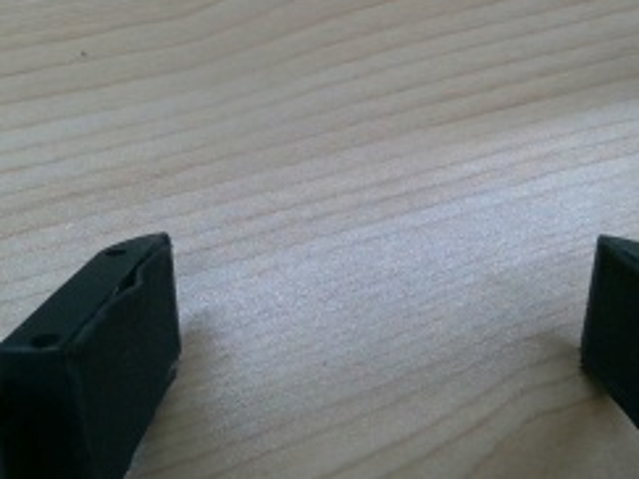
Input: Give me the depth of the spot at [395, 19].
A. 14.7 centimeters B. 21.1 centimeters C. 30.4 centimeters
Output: A
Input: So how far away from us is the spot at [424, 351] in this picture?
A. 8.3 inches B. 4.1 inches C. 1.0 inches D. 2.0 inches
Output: B
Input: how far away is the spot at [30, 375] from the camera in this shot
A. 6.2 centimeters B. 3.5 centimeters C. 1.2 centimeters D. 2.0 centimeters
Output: A
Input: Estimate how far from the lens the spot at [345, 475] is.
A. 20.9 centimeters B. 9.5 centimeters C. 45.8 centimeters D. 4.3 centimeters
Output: B
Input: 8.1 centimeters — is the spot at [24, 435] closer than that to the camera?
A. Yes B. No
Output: A
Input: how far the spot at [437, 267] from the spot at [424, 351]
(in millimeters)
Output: 18 millimeters.
